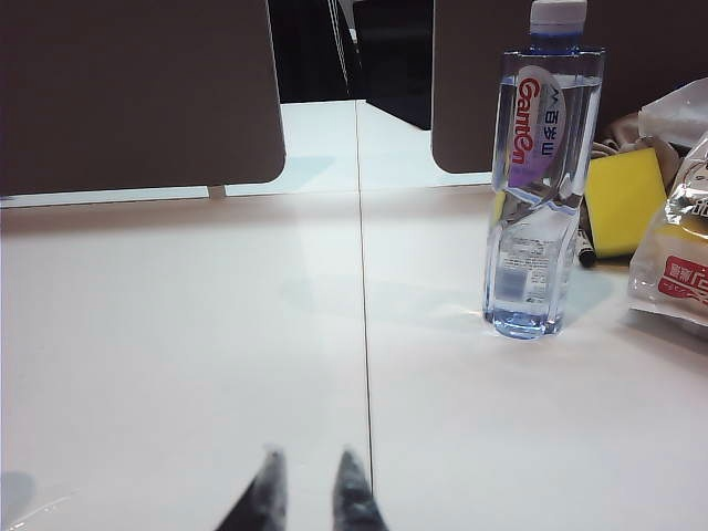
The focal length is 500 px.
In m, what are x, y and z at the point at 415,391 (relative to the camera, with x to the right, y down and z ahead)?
(0.037, 0.087, 0.343)

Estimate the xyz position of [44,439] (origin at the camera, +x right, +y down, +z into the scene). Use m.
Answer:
(-0.200, 0.111, 0.320)

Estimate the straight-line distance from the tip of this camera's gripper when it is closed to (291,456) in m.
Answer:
0.220

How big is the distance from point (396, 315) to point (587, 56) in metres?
0.234

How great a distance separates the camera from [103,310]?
17.87 inches

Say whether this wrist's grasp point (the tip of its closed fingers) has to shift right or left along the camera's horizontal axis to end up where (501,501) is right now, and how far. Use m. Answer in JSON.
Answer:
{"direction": "right", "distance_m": 0.083}

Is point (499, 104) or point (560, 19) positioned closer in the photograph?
point (560, 19)

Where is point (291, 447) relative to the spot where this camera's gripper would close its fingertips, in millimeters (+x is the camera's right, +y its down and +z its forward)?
(-33, 74, 209)

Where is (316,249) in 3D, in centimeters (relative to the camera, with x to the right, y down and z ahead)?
(-4.8, -1.6, 54.9)

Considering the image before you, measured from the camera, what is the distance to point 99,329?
42.8cm

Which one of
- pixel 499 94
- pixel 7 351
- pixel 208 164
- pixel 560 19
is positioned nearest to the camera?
pixel 560 19

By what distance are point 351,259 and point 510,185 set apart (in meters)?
0.216

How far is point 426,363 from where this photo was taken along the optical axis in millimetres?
369

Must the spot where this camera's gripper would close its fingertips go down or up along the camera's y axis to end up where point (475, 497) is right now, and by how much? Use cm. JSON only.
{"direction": "down", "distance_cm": 8.7}

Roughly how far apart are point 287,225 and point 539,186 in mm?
347

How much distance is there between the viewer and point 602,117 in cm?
63.1

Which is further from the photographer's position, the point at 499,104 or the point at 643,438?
the point at 499,104

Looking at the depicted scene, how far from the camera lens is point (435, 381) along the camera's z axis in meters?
0.351

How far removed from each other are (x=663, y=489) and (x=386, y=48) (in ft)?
9.878

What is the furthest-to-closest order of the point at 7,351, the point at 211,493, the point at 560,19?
the point at 7,351 > the point at 560,19 > the point at 211,493

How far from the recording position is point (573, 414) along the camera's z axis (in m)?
0.319

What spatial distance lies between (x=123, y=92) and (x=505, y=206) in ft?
1.653

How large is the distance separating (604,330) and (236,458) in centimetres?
28.9

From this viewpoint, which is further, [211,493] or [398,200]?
[398,200]

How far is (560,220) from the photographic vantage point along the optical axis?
347 mm

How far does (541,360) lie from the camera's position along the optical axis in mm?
367

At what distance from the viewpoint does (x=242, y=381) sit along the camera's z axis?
36.1 cm
